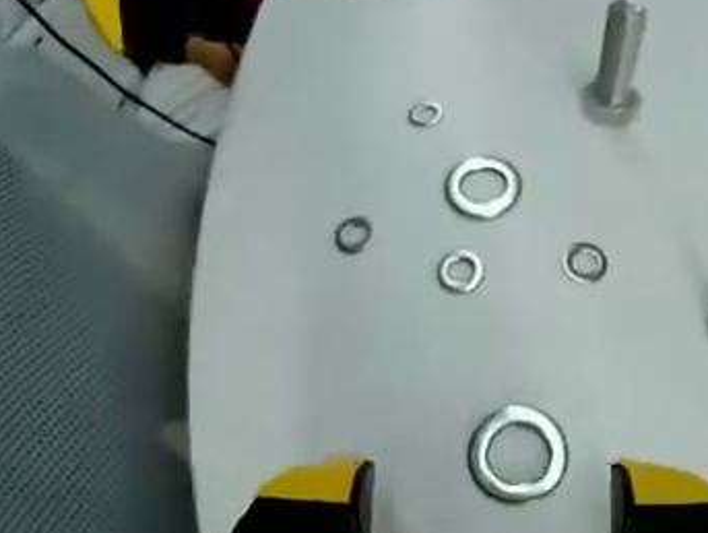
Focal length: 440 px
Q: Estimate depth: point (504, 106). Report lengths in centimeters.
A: I'd say 21.9 cm.
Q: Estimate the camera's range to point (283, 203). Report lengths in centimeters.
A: About 23.0 cm from the camera.
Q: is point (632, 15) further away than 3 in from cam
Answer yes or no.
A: yes
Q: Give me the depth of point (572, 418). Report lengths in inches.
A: 5.3 in.
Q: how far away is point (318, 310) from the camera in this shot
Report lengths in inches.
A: About 7.5 in.
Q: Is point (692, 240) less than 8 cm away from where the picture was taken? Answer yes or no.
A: no
